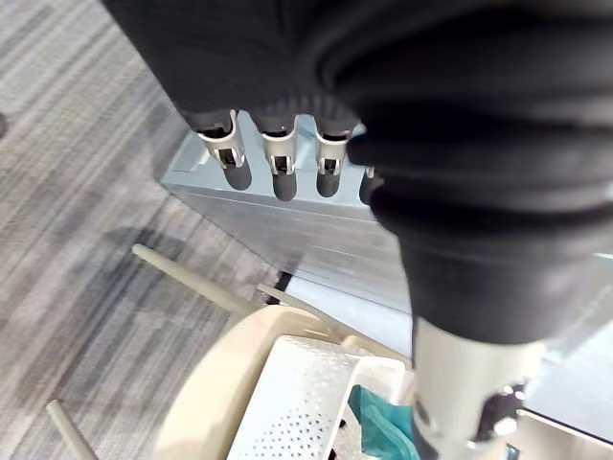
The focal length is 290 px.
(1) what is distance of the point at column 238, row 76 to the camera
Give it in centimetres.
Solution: 6.4
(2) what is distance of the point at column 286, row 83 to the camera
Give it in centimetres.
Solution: 6.5
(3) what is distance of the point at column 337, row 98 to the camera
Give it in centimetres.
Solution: 6.3
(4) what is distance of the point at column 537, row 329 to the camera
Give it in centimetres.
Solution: 6.1
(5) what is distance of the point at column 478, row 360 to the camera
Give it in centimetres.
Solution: 6.9
